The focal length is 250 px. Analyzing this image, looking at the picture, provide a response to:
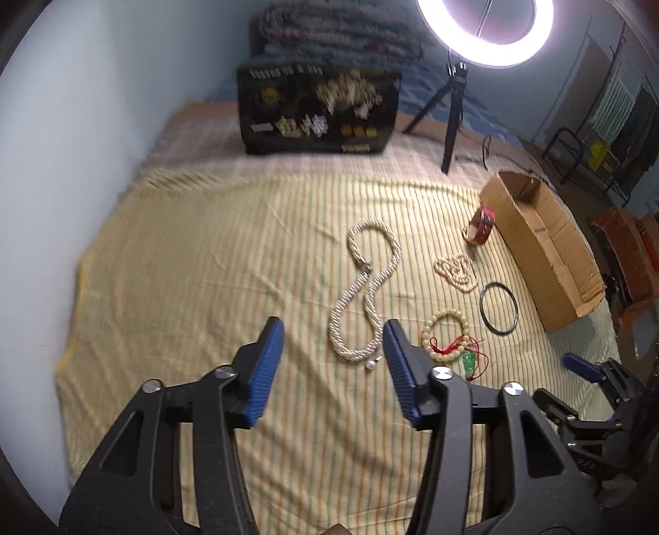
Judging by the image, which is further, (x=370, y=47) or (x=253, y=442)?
(x=370, y=47)

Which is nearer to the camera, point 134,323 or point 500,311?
point 134,323

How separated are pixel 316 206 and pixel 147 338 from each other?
24.9 centimetres

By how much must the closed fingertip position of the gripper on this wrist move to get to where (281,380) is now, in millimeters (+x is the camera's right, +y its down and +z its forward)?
(-43, 72, 73)

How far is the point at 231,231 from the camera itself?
27.5 centimetres

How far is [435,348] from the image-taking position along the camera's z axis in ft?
0.756

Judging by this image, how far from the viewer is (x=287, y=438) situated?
17.6 centimetres

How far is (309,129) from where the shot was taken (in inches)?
13.41

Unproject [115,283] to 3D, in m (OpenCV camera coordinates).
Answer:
(-0.251, 0.028, 0.216)

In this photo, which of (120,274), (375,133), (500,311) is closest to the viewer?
(120,274)

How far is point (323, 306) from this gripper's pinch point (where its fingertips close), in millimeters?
116

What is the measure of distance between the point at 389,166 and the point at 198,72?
537 mm

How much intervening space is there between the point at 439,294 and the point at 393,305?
0.193 ft

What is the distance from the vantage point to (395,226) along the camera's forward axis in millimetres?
312

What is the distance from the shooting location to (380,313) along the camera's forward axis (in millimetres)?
250

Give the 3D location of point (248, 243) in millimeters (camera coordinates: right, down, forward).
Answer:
(-90, -18, 270)

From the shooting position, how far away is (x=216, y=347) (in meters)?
0.209

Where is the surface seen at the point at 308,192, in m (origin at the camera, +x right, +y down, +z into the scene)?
(-0.028, -0.087, 0.322)

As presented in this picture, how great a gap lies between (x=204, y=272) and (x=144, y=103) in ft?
1.149

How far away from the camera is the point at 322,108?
12.58 inches

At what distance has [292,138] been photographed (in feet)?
1.134

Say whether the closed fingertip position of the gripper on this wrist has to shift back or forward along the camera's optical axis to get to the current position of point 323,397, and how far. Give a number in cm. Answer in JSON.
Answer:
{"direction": "forward", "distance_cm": 6.9}

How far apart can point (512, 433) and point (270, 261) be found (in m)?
0.252

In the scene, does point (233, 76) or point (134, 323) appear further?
point (233, 76)

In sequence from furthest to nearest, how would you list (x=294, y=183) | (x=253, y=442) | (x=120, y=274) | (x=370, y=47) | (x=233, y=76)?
(x=370, y=47)
(x=233, y=76)
(x=294, y=183)
(x=120, y=274)
(x=253, y=442)

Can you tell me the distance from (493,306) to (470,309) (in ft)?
0.132

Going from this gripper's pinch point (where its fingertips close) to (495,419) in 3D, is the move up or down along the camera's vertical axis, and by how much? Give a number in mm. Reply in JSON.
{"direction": "down", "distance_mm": 17}
